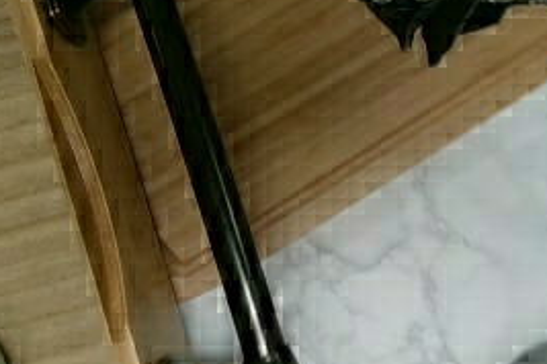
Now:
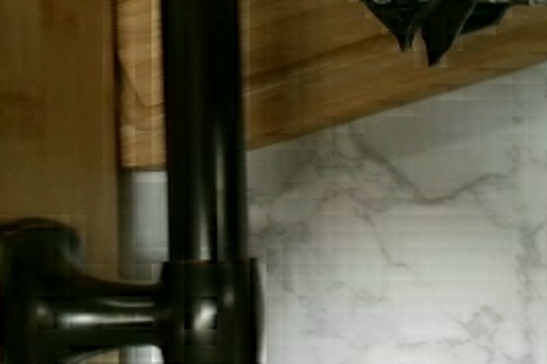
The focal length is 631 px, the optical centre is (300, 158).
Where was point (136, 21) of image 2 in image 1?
[160, 211]
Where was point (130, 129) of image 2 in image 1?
[176, 279]
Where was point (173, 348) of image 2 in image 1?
out of view
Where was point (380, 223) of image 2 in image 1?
[340, 291]
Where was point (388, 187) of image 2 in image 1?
[339, 267]
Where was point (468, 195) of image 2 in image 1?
[386, 260]
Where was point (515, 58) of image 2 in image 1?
[391, 174]
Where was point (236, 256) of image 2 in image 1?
[281, 346]
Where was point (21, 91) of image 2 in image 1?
[138, 290]
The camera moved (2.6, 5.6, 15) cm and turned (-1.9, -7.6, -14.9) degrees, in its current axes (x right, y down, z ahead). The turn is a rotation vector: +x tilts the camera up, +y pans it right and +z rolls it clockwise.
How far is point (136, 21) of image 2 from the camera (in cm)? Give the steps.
In image 1: (160, 211)
Lens distortion: small
Corrected for the turn = (160, 211) rotated by (1.9, 7.6, 14.9) degrees = (239, 163)
Parallax in y = 163 − 21 = 142 px
Pixels from centre = 163 − 158 = 5 px
Depth = (focal length × move down − pixels from centre × move ahead) / parallax = (631 × 5.6 − 5 × 15) / 142 = (3533.6 − 75) / 142 = 3458.6 / 142 = 24.4 cm
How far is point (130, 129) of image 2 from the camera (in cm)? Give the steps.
In image 1: (176, 279)
Lens distortion: small
Corrected for the turn = (176, 279) rotated by (1.9, 7.6, 14.9) degrees = (237, 231)
Parallax in x = 237 − 130 = 107 px
Pixels from centre = 237 − 300 = -63 px
Depth = (focal length × move right − pixels from centre × move ahead) / parallax = (631 × 2.6 − (-63) × 15) / 107 = (1640.6 − (-945)) / 107 = 2585.6 / 107 = 24.2 cm
